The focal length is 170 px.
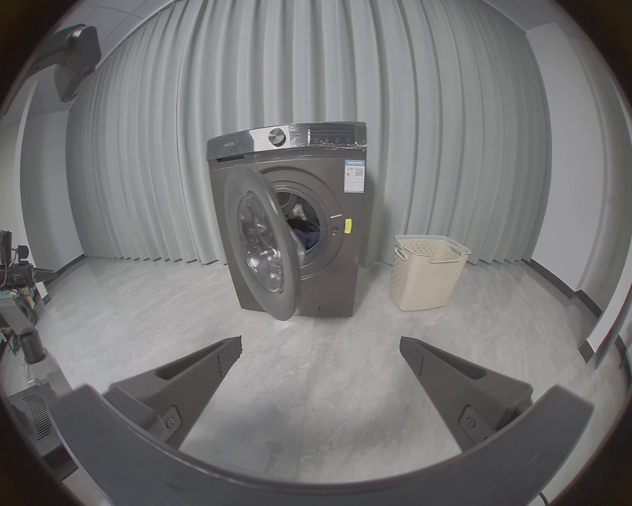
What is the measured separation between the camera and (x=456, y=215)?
3.557ft

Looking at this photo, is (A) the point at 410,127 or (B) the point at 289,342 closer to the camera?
(B) the point at 289,342

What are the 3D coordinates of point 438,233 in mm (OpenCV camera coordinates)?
(940, -148, 1141)

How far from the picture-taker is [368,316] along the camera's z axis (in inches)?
32.78

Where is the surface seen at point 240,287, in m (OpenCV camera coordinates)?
(-0.377, 0.171, 0.797)

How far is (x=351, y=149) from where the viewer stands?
0.497 m

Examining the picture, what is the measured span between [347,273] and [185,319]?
0.922 m

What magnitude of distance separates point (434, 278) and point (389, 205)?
23.62 inches

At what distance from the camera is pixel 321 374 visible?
56.7cm

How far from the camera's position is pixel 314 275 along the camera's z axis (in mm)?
721

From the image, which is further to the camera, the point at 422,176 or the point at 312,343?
the point at 422,176

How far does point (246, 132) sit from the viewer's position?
499 millimetres

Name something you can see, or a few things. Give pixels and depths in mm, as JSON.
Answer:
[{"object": "laundry basket", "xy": [426, 270], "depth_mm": 721}, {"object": "washing machine", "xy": [329, 290], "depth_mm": 749}]

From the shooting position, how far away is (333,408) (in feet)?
1.455

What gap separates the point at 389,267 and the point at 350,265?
72.6 centimetres

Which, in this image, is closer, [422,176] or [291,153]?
[291,153]

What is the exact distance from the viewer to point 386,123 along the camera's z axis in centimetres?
87.8

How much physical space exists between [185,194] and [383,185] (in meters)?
1.453
